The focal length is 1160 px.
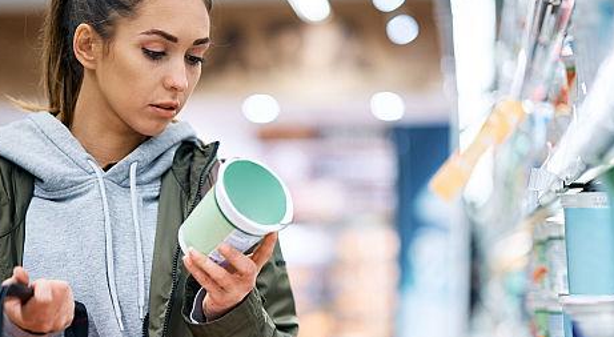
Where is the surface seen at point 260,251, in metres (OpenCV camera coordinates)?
(-0.06, 0.11, 1.51)

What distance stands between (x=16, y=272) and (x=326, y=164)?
12.8 m

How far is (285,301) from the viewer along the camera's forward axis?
175cm

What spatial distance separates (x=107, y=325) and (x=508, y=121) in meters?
1.06

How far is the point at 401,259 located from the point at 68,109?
267 inches

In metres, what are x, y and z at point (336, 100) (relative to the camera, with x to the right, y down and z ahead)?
(0.24, -0.56, 9.74)

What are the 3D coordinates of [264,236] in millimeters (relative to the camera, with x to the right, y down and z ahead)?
(-55, 88, 1501)

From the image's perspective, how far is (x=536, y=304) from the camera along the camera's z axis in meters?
2.48

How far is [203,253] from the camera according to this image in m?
1.45

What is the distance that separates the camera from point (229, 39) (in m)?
9.57

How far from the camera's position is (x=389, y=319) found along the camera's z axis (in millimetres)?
13386

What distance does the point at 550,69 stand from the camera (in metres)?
2.29

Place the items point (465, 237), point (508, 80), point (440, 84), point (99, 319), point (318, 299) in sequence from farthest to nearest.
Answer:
1. point (318, 299)
2. point (440, 84)
3. point (465, 237)
4. point (508, 80)
5. point (99, 319)

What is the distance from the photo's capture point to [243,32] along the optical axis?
9.59 meters

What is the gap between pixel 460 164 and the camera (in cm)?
209

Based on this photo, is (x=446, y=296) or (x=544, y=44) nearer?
(x=544, y=44)

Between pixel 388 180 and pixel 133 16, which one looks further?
pixel 388 180

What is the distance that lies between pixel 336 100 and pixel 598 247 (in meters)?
8.34

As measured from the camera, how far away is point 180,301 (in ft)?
5.28

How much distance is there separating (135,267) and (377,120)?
1003 centimetres

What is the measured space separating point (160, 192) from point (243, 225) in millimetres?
342

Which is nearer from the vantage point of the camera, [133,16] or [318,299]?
[133,16]

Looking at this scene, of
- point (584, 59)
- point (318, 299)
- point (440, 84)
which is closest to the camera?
point (584, 59)
